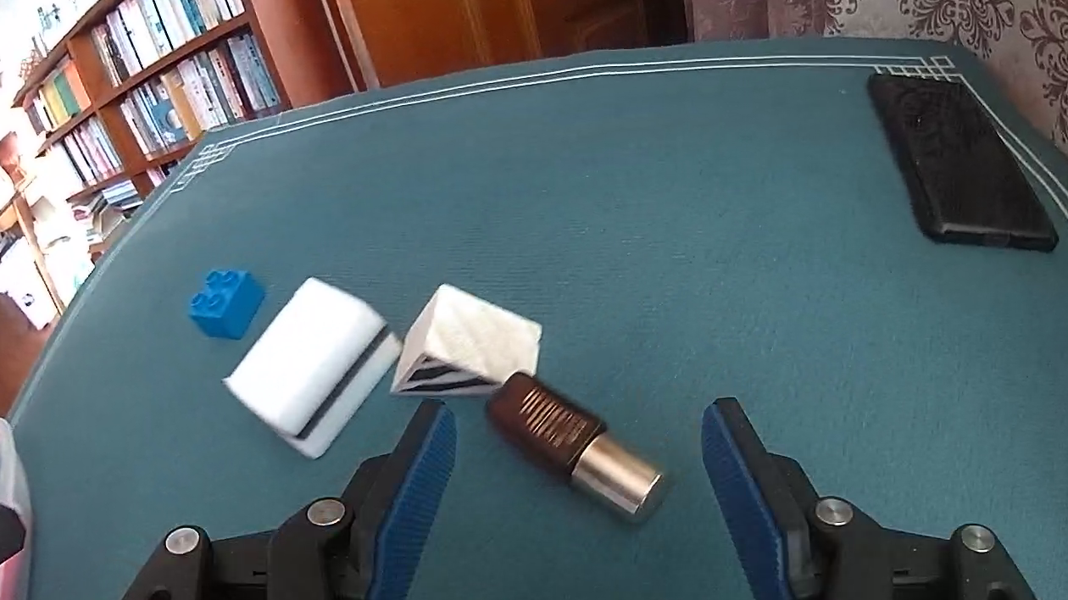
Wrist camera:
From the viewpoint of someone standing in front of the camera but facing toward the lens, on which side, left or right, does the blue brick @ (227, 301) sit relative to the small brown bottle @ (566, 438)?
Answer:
right
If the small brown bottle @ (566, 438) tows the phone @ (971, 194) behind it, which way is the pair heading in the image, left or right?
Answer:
left
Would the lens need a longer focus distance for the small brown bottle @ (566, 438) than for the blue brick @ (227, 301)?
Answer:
no
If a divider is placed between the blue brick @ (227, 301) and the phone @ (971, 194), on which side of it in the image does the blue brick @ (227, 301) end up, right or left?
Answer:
left
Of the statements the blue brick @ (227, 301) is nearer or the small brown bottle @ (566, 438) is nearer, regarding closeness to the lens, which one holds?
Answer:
the small brown bottle is nearer
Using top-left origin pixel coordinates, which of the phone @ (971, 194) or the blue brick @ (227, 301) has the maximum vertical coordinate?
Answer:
the blue brick
